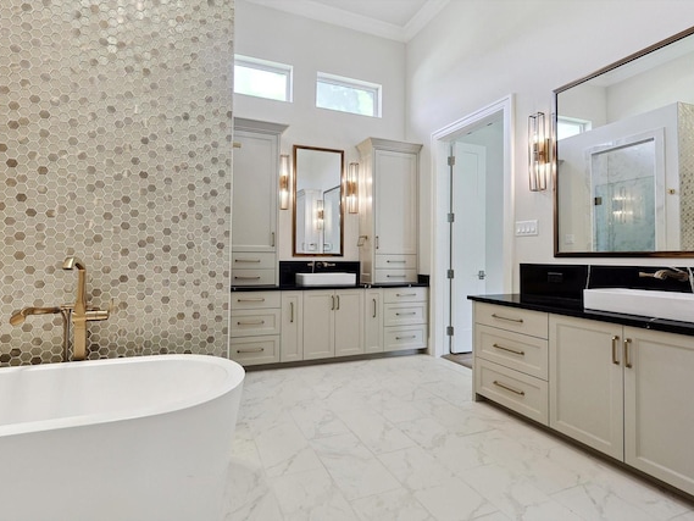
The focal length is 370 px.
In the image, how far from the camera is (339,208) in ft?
14.9

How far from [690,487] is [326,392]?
221cm

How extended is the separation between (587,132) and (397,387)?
2446mm

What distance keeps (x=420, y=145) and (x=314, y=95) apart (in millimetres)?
1424

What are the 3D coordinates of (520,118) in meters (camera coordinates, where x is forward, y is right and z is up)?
(3.22, 1.48, 1.21)

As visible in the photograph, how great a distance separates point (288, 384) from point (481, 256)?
108 inches

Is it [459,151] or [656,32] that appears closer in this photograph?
[656,32]

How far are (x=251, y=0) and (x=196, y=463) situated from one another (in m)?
4.67

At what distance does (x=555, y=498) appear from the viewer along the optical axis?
68.2 inches

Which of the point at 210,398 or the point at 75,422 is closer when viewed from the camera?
the point at 75,422

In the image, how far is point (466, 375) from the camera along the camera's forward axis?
3622 mm

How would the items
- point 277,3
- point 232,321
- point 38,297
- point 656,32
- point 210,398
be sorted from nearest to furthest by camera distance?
point 210,398 → point 38,297 → point 656,32 → point 232,321 → point 277,3

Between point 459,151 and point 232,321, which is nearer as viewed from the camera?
point 232,321

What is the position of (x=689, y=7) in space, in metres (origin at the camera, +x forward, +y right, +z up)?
(2.17, 1.94, 1.43)

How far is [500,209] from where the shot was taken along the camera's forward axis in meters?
4.82

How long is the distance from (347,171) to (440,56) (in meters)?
1.67

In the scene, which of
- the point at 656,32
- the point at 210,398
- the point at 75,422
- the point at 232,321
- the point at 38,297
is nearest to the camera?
the point at 75,422

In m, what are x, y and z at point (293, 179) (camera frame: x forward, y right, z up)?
(4.31, -0.63, 0.95)

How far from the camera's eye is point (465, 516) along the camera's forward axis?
1601 millimetres

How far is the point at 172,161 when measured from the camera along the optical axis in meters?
1.87

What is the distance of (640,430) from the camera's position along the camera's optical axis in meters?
1.85

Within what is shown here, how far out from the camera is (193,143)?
1908mm

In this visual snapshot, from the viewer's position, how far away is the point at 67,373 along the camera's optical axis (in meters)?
1.51
